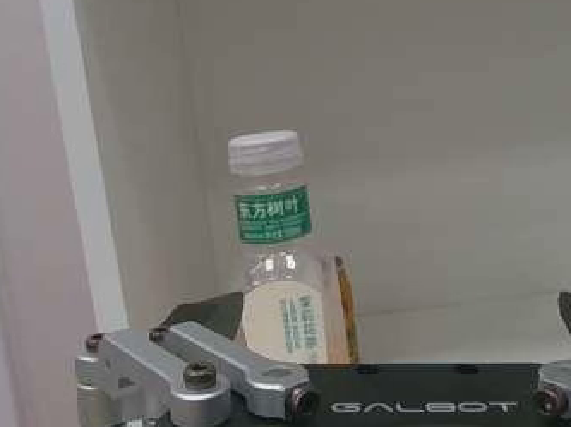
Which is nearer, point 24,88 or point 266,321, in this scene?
point 266,321

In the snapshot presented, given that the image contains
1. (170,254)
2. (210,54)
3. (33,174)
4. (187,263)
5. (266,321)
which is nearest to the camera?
(266,321)

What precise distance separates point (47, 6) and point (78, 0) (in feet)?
0.053

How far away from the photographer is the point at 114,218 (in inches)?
15.87

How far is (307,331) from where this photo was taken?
14.69 inches

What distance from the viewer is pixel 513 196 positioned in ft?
2.013

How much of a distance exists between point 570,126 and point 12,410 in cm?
59.1

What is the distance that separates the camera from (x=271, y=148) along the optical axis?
0.367 meters

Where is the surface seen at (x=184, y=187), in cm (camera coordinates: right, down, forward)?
(-8.1, -2.2, 56.3)

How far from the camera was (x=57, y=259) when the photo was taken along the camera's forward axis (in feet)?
2.195

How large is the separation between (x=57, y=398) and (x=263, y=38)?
0.400m

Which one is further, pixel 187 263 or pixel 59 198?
pixel 59 198

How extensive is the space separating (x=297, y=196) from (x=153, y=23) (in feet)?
0.725

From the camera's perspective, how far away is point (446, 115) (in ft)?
1.974

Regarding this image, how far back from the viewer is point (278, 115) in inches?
24.21

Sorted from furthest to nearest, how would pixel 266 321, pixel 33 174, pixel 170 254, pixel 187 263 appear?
pixel 33 174
pixel 187 263
pixel 170 254
pixel 266 321

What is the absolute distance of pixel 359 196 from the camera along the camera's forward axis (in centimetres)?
62.5

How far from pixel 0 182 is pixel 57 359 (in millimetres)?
177

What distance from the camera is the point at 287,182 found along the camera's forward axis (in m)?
0.373

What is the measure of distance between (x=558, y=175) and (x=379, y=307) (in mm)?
209

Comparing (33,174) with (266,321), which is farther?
(33,174)

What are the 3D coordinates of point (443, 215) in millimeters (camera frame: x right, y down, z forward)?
(148, 2, 623)

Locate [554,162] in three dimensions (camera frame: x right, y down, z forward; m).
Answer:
(0.250, -0.047, 0.603)
